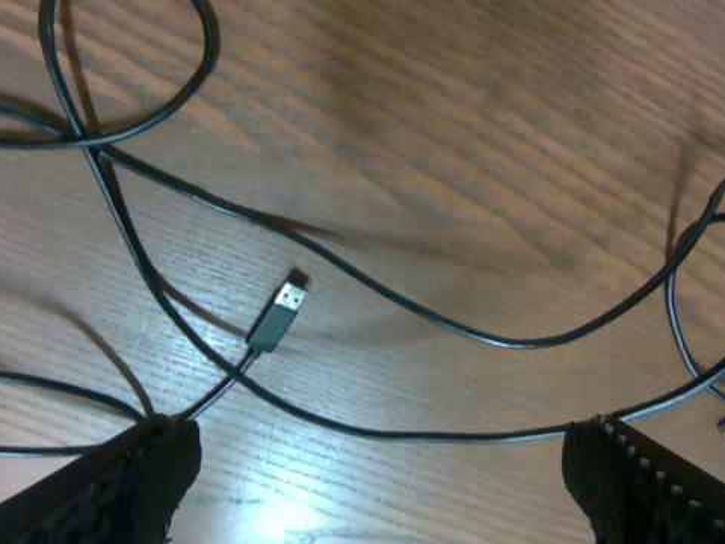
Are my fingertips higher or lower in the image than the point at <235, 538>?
Higher.

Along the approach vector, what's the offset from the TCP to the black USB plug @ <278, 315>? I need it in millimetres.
139 millimetres.

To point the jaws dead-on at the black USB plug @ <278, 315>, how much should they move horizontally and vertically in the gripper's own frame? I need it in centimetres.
Left 5.2 centimetres, then down 5.4 centimetres.

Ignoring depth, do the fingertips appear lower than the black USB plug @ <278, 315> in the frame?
Yes.

